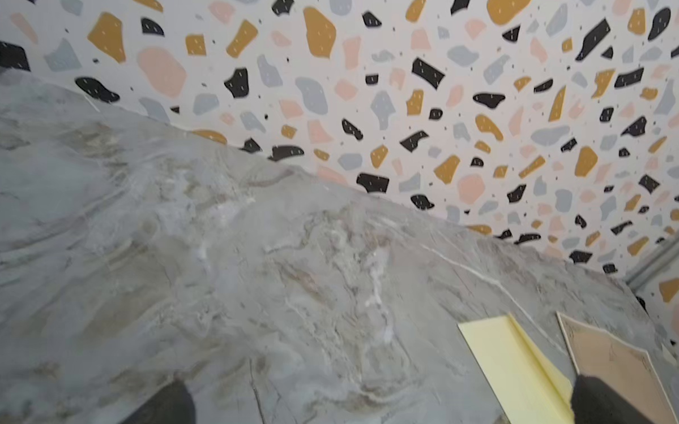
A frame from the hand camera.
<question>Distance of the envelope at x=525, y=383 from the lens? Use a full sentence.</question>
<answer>The envelope at x=525, y=383 has a depth from the camera of 465 millimeters.</answer>
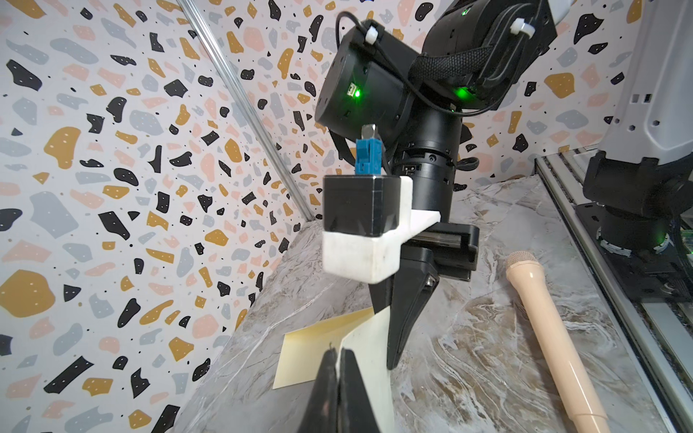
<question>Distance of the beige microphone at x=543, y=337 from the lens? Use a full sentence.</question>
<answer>The beige microphone at x=543, y=337 has a depth from the camera of 304 millimeters.</answer>
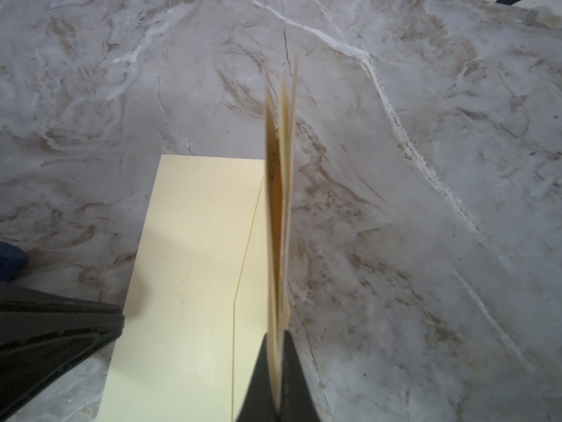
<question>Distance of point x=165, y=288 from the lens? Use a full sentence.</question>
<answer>Point x=165, y=288 has a depth from the camera of 176 millimeters.</answer>
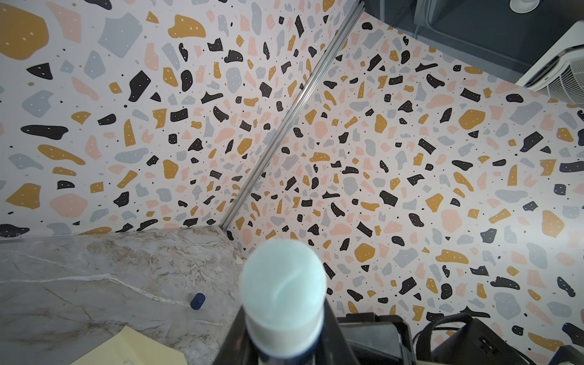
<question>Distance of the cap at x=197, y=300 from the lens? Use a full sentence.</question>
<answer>The cap at x=197, y=300 has a depth from the camera of 484 millimeters.</answer>
